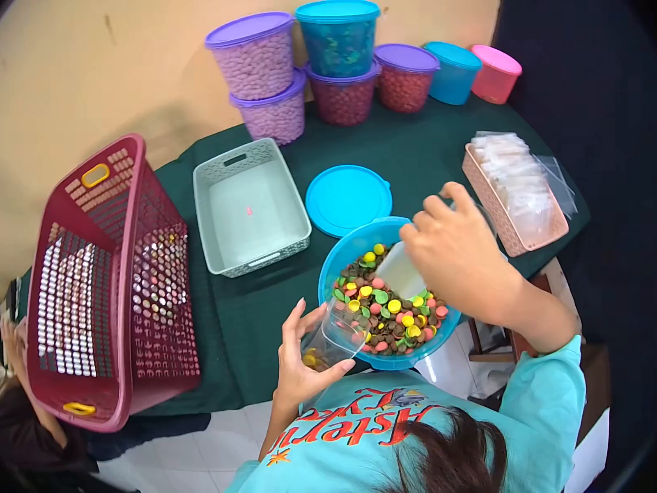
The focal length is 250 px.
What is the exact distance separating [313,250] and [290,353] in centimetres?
32.0

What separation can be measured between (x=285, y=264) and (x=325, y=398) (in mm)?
310

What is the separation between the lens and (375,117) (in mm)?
649

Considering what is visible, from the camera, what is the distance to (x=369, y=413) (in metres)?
0.250

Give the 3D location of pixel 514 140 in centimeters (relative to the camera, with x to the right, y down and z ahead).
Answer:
(51.6, -28.4, 50.8)

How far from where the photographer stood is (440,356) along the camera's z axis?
3.755ft

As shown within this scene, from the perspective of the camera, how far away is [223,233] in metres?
0.575

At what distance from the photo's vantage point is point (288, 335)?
274 millimetres

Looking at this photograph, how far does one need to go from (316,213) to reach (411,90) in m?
0.485

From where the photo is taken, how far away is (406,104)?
24.58 inches

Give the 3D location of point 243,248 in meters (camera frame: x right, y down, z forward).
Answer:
(-0.195, 0.006, 0.560)

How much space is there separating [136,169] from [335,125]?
528mm

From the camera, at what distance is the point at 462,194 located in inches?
7.08

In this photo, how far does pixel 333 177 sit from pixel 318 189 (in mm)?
47

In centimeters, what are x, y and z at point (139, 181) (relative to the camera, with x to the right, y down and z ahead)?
(-32.4, -11.0, 33.5)

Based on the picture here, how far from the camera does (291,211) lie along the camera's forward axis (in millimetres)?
591

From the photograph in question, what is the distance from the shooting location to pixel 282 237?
1.863ft

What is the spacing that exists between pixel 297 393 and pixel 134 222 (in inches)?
13.46
